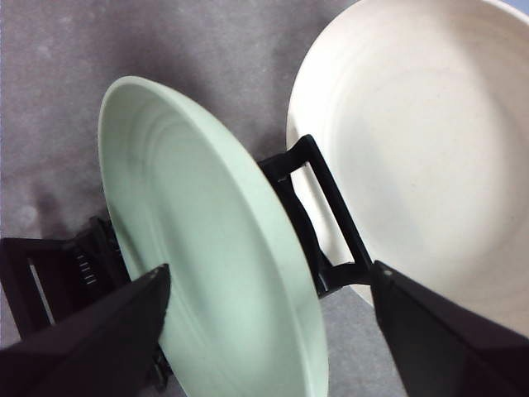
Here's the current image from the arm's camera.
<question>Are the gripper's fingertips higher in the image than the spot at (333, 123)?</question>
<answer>No.</answer>
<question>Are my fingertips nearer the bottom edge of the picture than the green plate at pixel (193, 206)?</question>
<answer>Yes.</answer>
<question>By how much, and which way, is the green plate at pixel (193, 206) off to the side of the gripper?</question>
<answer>4.0 cm left to line up with the green plate at pixel (193, 206).</answer>
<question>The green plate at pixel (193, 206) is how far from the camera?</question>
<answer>19.7 cm.</answer>
